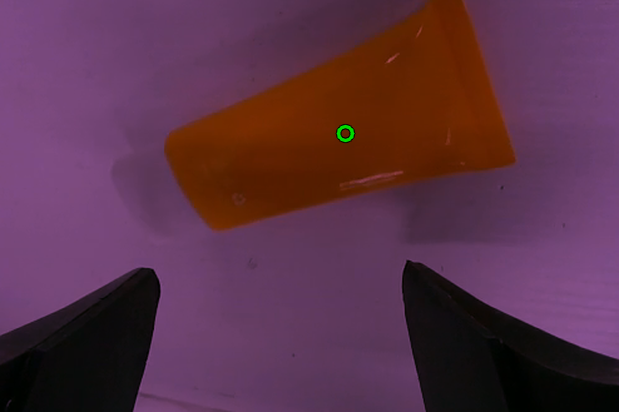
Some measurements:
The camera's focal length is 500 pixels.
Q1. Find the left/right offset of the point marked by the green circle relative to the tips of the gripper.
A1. Right by 0.018 meters.

